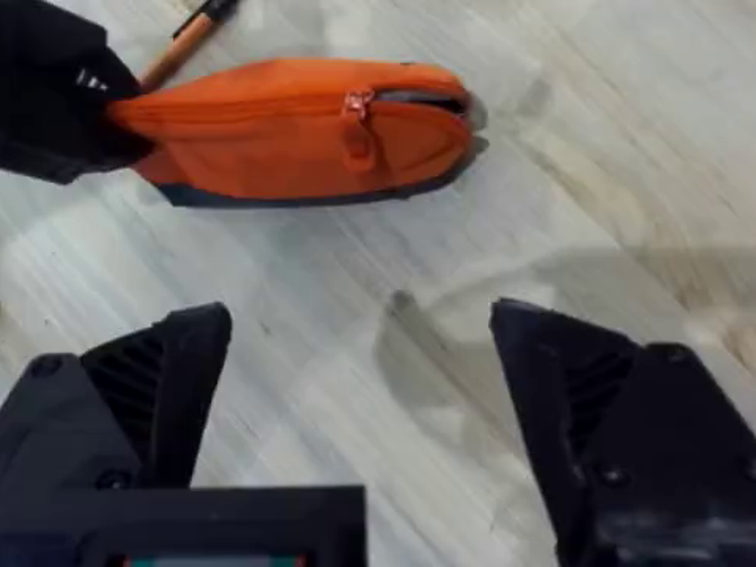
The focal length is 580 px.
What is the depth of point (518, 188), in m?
0.362
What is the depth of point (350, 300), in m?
0.398
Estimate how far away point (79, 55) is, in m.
0.315
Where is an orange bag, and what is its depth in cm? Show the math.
Position in the image: (326, 131)
Edges: (141, 134), (469, 126)
Size in the image = sqrt((469 - 141)**2 + (134 - 126)**2) = 328 px
Actual size ~ 19.1 cm
Depth = focal length * actual size / size in the image = 580 * 19.1 / 328 = 33.8 cm
